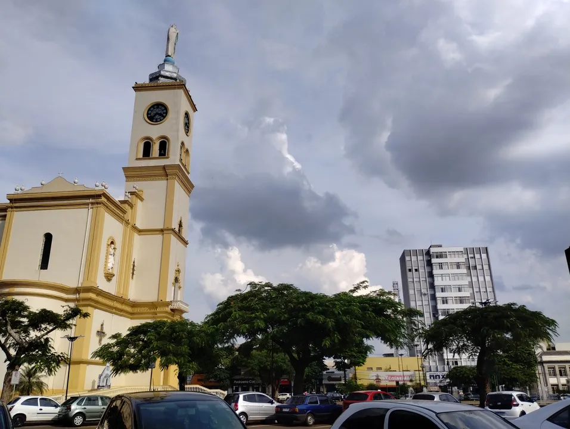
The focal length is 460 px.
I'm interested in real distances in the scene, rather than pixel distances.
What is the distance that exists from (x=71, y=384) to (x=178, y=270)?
13801 mm

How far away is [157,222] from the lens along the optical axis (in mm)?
40469

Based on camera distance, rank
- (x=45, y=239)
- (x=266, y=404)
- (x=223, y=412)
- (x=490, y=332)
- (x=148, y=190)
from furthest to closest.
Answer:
(x=148, y=190)
(x=45, y=239)
(x=490, y=332)
(x=266, y=404)
(x=223, y=412)

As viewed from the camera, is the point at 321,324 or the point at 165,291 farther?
the point at 165,291

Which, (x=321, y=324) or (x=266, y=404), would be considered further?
(x=321, y=324)

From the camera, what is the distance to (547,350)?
76000mm

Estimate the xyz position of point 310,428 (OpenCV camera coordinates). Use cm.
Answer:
(102, 859, 1853)

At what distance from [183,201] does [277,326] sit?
64.2 ft

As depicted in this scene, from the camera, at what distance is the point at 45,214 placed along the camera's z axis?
34406 mm

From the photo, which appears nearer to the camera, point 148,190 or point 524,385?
point 148,190

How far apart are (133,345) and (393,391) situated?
5569 cm

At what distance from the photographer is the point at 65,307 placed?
31.1 meters

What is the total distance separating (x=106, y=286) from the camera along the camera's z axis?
1353 inches

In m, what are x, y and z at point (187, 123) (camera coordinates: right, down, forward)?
(-9.83, -9.17, 46.53)

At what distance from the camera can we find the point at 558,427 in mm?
6770

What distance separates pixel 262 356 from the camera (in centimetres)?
5675

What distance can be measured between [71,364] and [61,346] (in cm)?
142

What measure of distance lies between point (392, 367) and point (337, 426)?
76.4 m

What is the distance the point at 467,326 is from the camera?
89.1 feet

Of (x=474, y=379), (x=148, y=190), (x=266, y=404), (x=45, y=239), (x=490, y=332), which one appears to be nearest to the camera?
(x=266, y=404)

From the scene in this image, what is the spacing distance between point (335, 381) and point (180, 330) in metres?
58.4

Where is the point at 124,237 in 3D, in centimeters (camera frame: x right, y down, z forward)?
(-1320, 189, 3791)

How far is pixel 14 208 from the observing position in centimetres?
3475
